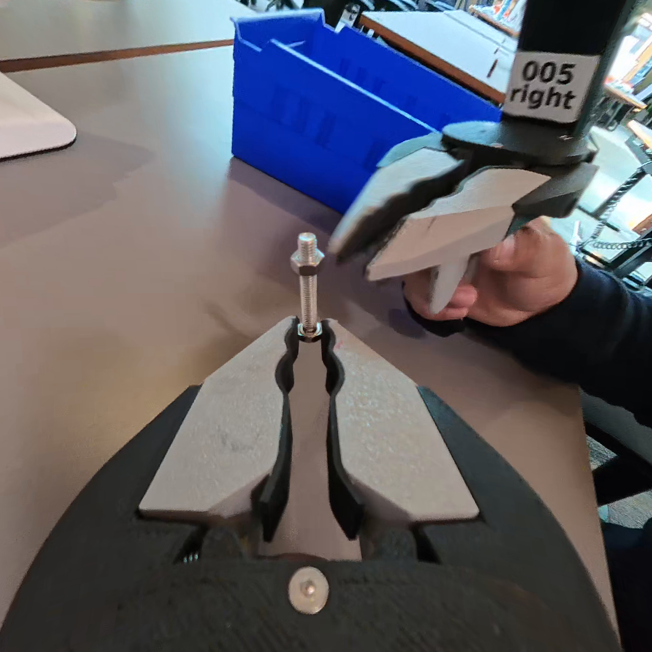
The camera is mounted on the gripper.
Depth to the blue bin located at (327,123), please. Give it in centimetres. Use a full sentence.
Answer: From where the picture was taken, the blue bin located at (327,123) is about 30 cm away.
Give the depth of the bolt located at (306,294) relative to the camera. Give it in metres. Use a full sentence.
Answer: The distance from the camera to the bolt located at (306,294) is 0.12 m.
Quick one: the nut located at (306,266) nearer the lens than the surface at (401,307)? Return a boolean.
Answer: True
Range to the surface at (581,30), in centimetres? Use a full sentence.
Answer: The surface at (581,30) appears at a camera distance of 17 cm.
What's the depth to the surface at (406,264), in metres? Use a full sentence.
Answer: The camera sees the surface at (406,264) at a depth of 0.13 m.
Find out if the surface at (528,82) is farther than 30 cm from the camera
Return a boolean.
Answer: False
